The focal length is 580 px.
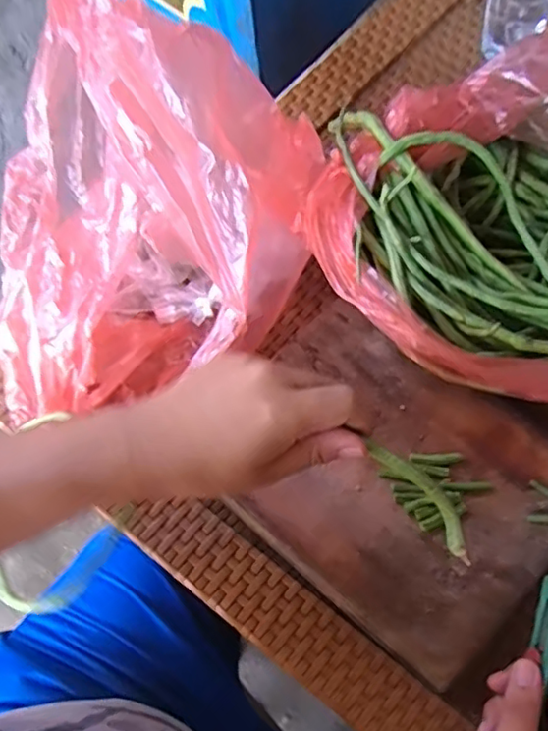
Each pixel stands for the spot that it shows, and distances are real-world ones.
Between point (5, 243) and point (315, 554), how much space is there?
13.53 inches

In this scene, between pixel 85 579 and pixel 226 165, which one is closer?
pixel 226 165

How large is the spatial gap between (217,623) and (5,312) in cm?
33.6

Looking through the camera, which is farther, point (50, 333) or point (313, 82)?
point (313, 82)

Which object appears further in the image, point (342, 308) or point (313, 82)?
point (313, 82)

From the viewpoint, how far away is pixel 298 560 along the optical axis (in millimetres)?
438

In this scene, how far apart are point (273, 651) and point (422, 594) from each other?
0.13m

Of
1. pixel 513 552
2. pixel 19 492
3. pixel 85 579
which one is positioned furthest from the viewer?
pixel 85 579

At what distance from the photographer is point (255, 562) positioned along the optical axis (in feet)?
1.52

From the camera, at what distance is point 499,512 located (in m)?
0.45

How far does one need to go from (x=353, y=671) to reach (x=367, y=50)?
2.231 feet

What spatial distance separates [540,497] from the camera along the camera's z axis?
17.68 inches

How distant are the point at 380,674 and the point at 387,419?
0.21 m

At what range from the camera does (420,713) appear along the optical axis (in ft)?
1.29

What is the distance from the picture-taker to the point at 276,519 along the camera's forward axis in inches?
17.88

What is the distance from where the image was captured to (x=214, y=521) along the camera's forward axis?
1.595 feet

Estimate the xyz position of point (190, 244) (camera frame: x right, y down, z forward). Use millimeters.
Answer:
(-55, -78, 442)

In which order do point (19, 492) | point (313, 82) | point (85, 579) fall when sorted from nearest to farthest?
point (19, 492)
point (85, 579)
point (313, 82)

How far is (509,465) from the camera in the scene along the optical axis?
0.47 metres

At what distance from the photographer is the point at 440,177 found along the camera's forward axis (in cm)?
53.0

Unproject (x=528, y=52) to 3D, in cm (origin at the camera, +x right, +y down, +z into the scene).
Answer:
(19.9, -23.1, 48.4)

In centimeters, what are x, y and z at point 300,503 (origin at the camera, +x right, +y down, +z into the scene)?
(2.2, 11.6, 46.2)

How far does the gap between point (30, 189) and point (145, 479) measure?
274 millimetres
